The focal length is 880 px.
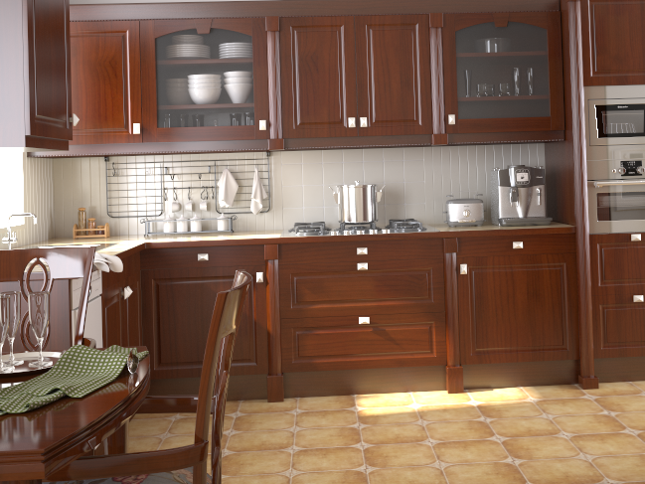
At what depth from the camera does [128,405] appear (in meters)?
1.60

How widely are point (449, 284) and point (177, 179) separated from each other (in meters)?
1.66

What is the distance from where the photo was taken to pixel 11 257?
2595 millimetres

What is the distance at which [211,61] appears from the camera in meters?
4.50

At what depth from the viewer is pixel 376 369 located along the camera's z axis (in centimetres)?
453

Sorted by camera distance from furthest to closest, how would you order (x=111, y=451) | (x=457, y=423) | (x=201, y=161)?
(x=201, y=161)
(x=457, y=423)
(x=111, y=451)

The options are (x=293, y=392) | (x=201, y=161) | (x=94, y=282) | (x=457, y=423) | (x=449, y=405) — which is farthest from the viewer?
(x=201, y=161)

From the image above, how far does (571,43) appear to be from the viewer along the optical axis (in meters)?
4.32

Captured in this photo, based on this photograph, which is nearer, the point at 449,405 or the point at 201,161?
the point at 449,405

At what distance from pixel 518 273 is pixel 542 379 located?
56cm

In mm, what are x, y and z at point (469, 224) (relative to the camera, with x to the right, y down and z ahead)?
(788, -96, 4683)

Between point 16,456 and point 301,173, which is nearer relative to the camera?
point 16,456

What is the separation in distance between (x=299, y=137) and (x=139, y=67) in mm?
894

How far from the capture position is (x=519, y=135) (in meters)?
4.55

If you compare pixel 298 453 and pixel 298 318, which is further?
pixel 298 318

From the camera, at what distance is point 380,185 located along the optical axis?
16.4ft

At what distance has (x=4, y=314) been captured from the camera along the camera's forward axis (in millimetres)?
1810

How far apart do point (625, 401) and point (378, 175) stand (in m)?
1.79

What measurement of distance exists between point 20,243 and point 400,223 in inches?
74.7

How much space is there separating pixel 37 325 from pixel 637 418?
9.52 ft

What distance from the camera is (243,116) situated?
452cm

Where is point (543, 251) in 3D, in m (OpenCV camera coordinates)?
(1.13, 0.05, 4.46)

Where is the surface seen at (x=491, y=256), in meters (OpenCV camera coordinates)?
(0.86, 0.08, 4.46)
